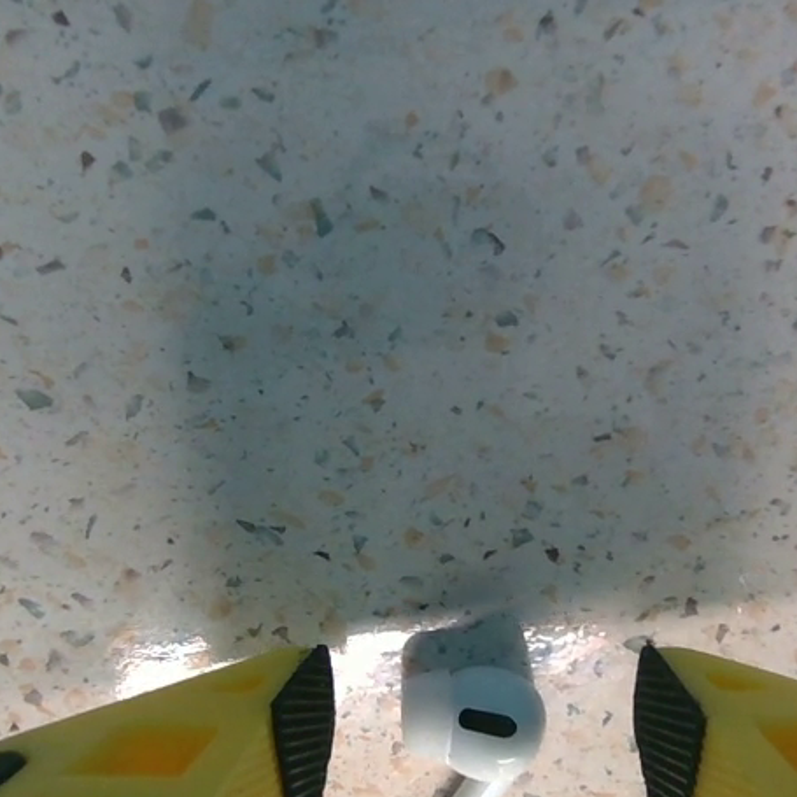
Prompt: From the camera, how far is the white plastic earbud at (477, 719)? Roughly is fine.
Response: 9 centimeters

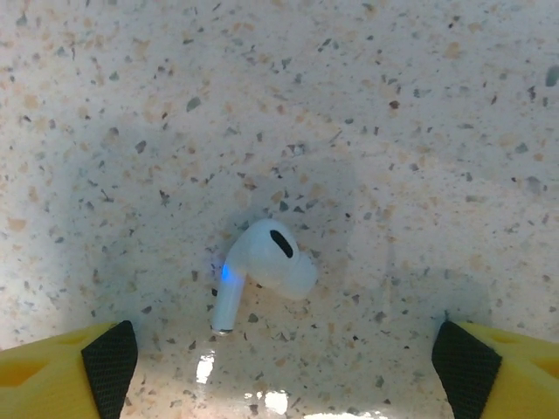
Prompt: From the camera, how far is the white plastic earbud at (266, 255)? Roughly is fine.
Response: 8 centimeters

